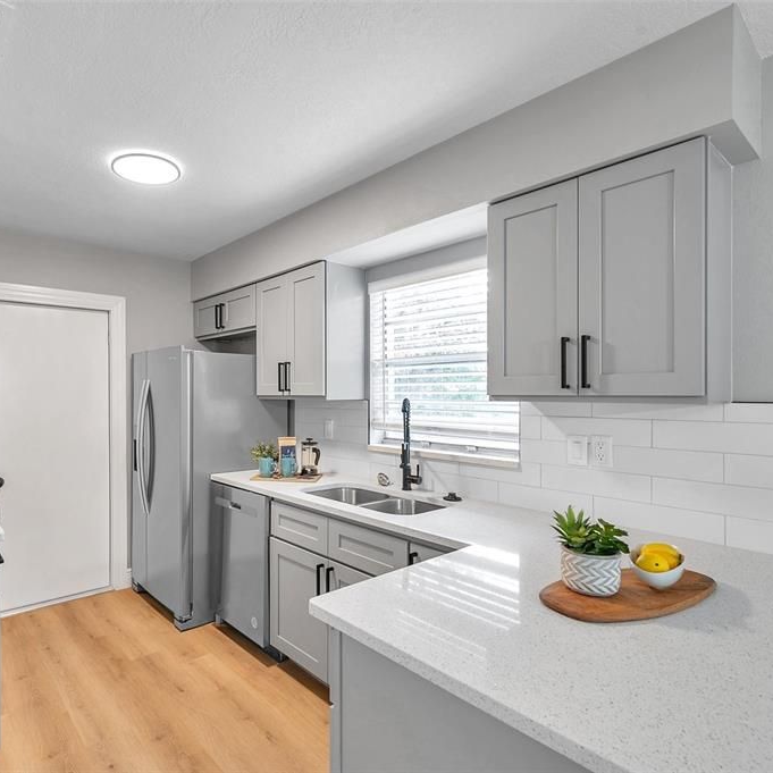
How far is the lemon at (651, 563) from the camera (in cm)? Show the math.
Opposite edges: (635, 561), (672, 562)
Real span: about 9.1 cm
Span in pixels = sqrt((672 - 635)^2 + (562 - 561)^2) = 37 px
Focal length: about 530 px
Depth = focal length * real span / span in pixels = 530 * 9.1 / 37 = 130.4 cm
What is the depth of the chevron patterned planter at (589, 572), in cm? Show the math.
Opposite edges: (560, 572), (621, 572)
Real span: about 14.6 cm
Span in pixels = 621 - 560 = 61 px
Depth = focal length * real span / span in pixels = 530 * 14.6 / 61 = 126.9 cm
